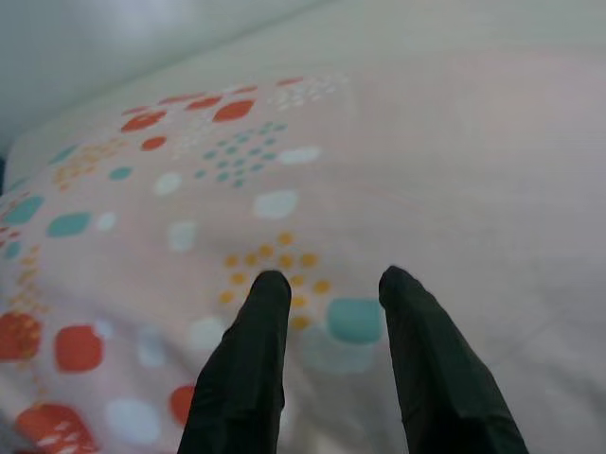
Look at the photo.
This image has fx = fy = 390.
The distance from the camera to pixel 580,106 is 214 mm.
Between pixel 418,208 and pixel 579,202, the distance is 70 mm.
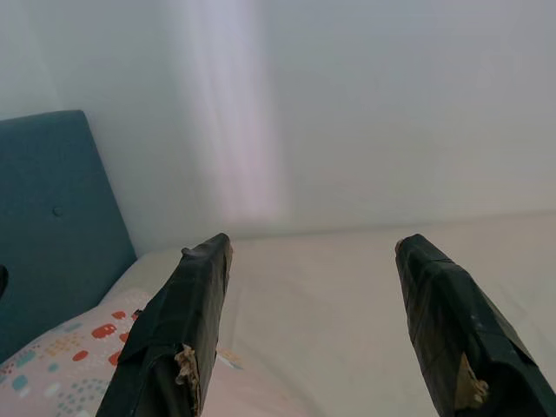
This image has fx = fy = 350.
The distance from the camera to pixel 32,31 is 880 mm.
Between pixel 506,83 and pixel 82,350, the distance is 1037 mm.
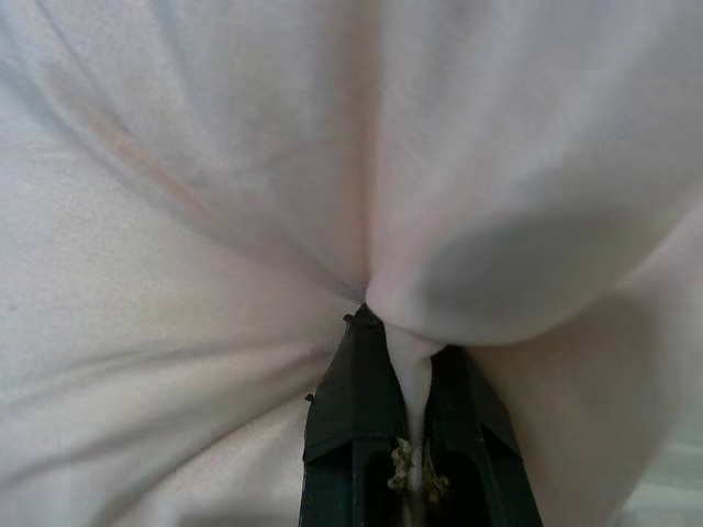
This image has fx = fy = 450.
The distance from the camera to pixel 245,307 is 92 mm.
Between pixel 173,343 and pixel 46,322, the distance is 26 mm.
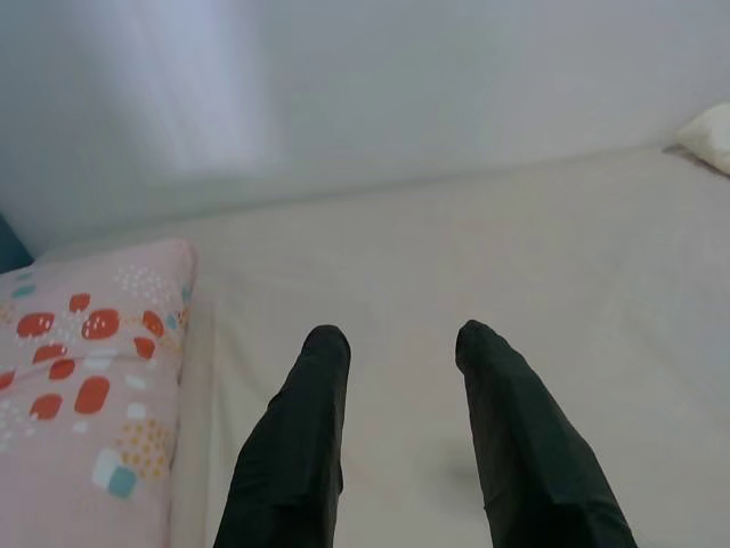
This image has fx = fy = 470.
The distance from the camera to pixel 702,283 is 622 mm.
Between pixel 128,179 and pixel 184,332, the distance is 398 mm.
